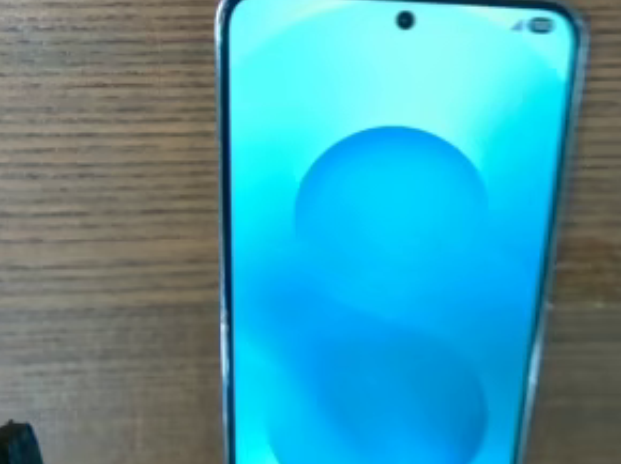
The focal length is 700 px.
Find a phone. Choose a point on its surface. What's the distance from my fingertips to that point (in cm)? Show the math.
Where the fingertips would meet: pixel (379, 461), depth: about 9.5 cm
Phone: pixel (401, 93), depth: about 13.6 cm
Ahead = object depth - fingertip depth = 13.6 - 9.5 = 4.1 cm
Right of the fingertips: about 0.4 cm
Down from the fingertips: about -5.8 cm
Distance = sqrt(ahead^2 + right^2 + down^2) = sqrt(4.1^2 + 0.4^2 + (-5.8)^2) = 7.1 cm
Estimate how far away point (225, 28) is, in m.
0.130
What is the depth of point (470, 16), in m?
0.132
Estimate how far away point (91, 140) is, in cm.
14.2
